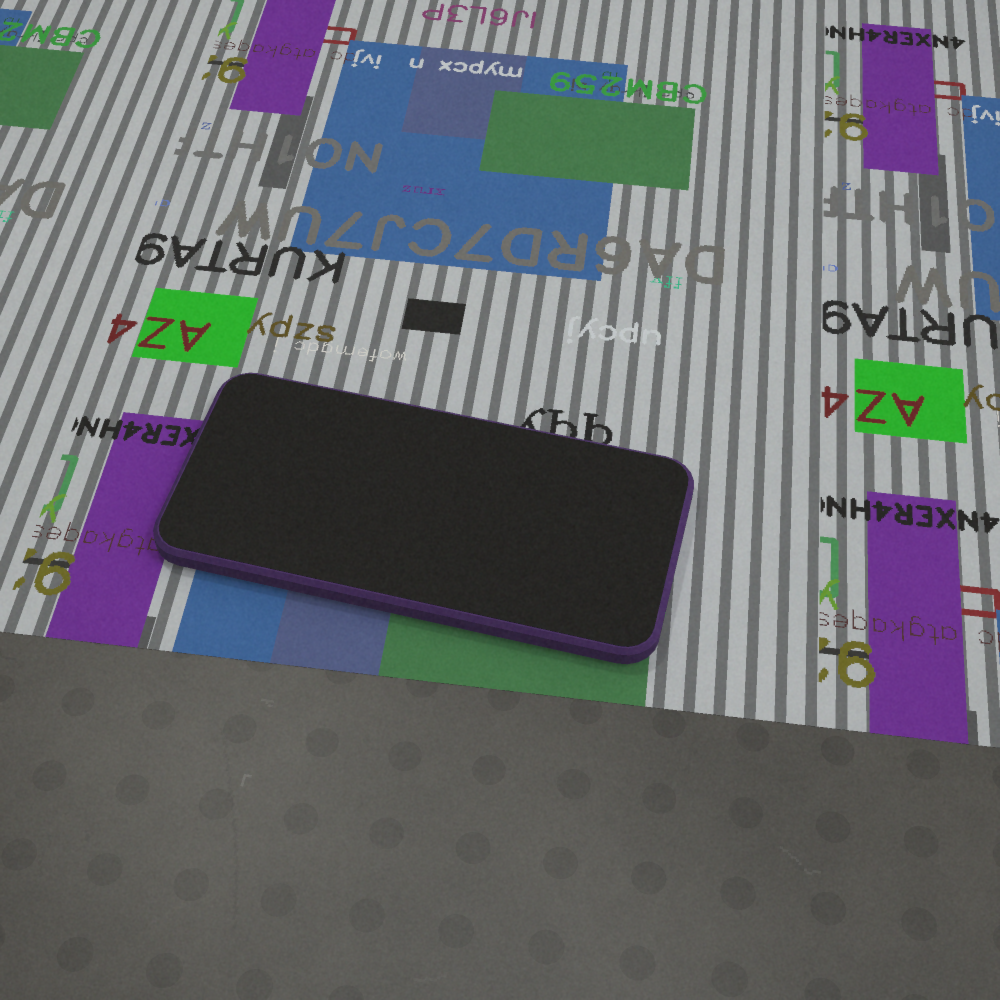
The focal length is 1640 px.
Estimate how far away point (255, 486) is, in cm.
51.6
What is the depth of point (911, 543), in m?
0.516
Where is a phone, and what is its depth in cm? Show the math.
Position in the image: (431, 516)
Edge pixels: (185, 458), (675, 567)
Size in the image = sqrt((675 - 185)^2 + (567 - 458)^2) = 502 px
Actual size ≈ 15.9 cm
Distance from the camera = focal length * actual size / size in the image = 1640 * 15.9 / 502 = 51.9 cm
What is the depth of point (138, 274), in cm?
58.3
